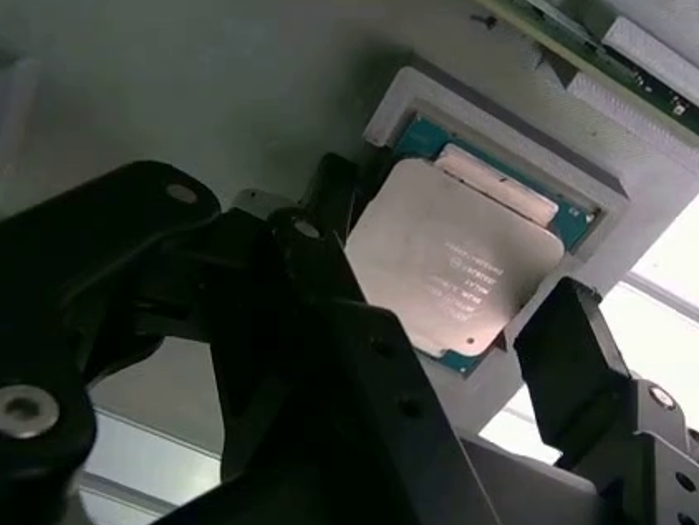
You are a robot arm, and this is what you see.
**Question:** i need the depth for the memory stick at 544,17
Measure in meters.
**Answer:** Approx. 0.115 m

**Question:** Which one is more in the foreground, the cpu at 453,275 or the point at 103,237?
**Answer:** The point at 103,237

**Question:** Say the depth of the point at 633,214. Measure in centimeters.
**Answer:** Approx. 14.9 cm

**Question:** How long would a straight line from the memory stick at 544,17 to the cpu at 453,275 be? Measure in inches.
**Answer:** Approx. 2.3 in

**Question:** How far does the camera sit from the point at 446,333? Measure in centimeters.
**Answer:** Approx. 15.5 cm

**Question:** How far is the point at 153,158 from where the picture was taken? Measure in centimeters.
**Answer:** Approx. 15.7 cm

